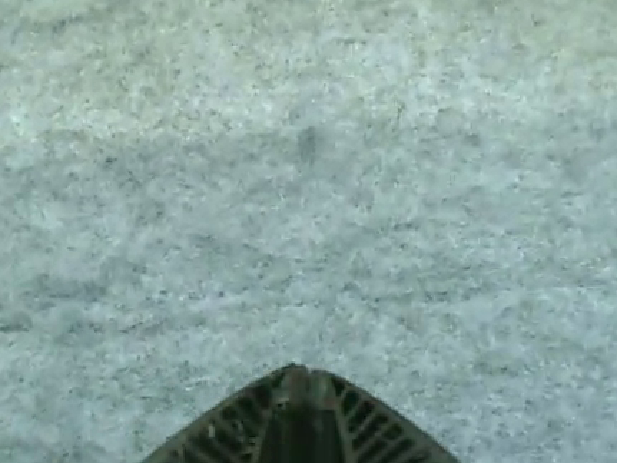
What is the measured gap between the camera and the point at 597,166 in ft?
0.617

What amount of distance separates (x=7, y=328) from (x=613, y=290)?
165 mm

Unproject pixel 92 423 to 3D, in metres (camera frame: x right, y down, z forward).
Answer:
(-0.055, 0.049, 0.167)

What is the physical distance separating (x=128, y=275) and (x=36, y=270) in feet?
0.083

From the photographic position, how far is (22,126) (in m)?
0.203

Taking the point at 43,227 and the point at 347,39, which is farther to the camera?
the point at 347,39

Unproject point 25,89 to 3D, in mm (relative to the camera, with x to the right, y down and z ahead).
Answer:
(-87, -44, 209)

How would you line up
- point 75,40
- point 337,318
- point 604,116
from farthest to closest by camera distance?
point 75,40 > point 604,116 > point 337,318

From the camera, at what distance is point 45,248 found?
7.35 inches

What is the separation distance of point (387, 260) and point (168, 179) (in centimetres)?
6.8

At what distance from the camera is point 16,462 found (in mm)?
164

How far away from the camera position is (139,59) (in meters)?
0.211

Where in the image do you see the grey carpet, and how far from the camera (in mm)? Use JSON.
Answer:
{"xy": [450, 132], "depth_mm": 195}

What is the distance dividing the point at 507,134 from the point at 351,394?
0.363 feet

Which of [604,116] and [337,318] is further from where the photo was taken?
[604,116]

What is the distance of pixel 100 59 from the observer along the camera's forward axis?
0.695ft

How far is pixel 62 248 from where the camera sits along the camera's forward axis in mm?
186

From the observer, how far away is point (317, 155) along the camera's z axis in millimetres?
193
